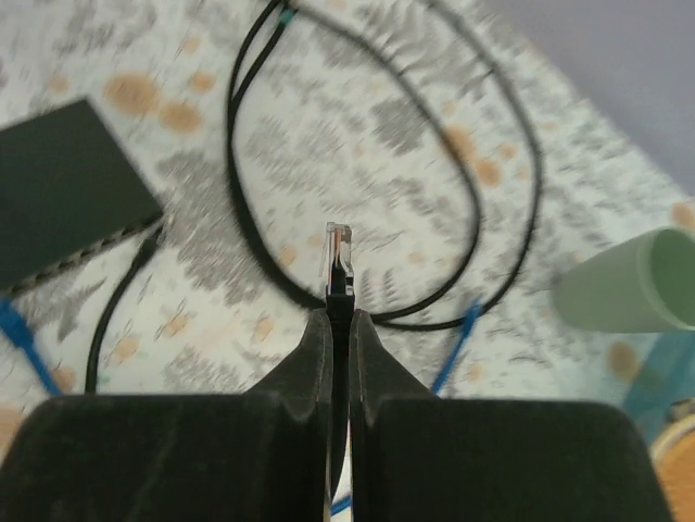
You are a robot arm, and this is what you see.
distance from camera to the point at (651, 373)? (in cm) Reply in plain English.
From where the picture was taken, the point at (651, 373) is about 40.8 centimetres away.
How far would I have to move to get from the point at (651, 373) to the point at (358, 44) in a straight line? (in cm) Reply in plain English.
The segment joining the point at (651, 373) and the point at (358, 44) has a length of 42.7 centimetres.
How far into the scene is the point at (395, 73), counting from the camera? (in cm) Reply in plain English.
The photo places the point at (395, 73) at a depth of 41.9 centimetres.
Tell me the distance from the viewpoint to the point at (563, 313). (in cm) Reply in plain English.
The camera is separated from the point at (563, 313) by 39.0 centimetres.
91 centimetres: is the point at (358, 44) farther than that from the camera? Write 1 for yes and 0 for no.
0
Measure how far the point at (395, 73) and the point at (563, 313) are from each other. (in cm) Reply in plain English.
The segment joining the point at (395, 73) and the point at (563, 313) has a length of 27.9 centimetres.
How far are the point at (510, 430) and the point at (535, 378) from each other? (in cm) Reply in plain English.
The distance from the point at (510, 430) to the point at (535, 378) is 38.4 centimetres.
